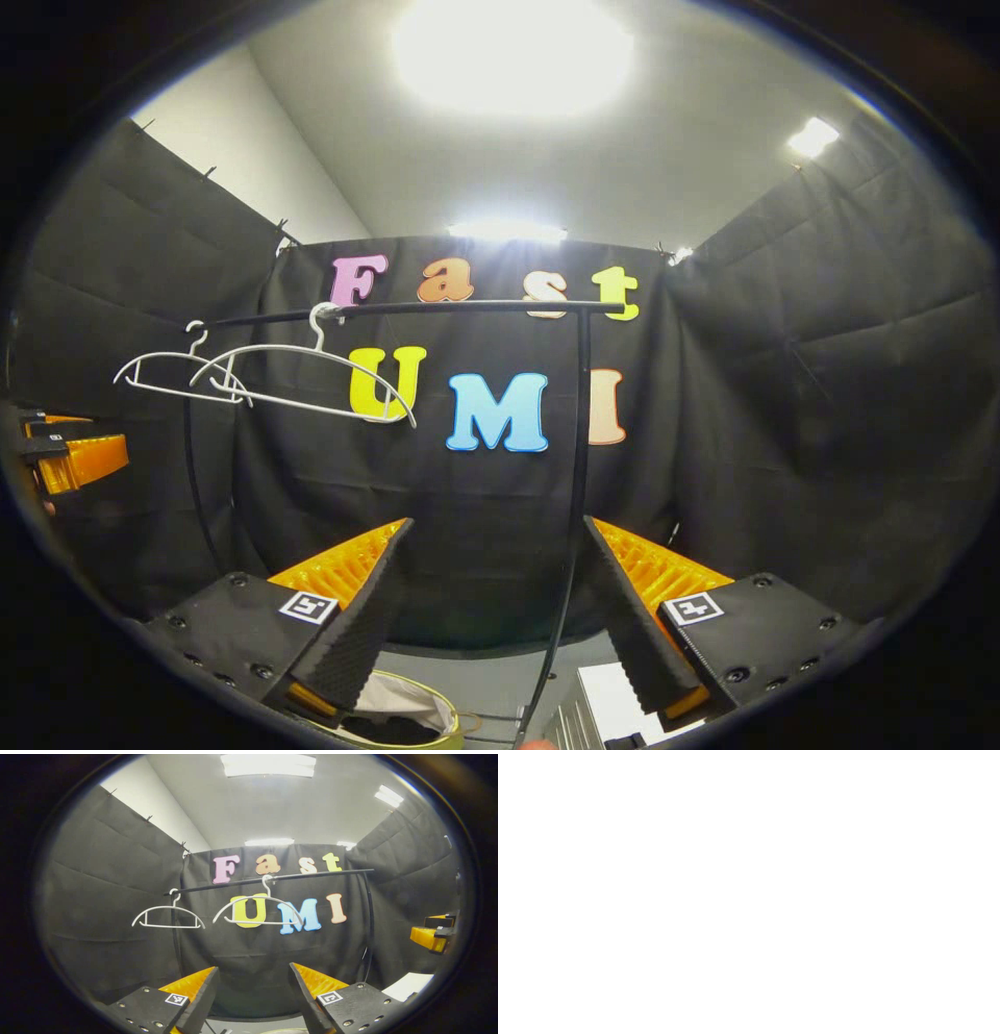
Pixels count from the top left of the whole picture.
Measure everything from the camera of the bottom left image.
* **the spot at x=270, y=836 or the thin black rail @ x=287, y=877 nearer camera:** The thin black rail @ x=287, y=877.
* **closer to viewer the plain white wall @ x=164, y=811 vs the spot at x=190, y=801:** The plain white wall @ x=164, y=811.
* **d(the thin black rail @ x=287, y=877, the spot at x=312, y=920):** 2.3 feet.
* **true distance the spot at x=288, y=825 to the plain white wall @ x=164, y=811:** 7.1 feet.
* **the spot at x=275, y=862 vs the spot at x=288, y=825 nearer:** The spot at x=275, y=862.
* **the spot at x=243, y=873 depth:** 4.4 feet.
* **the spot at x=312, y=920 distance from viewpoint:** 3.3 feet.
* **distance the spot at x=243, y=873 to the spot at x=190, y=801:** 6.3 feet.
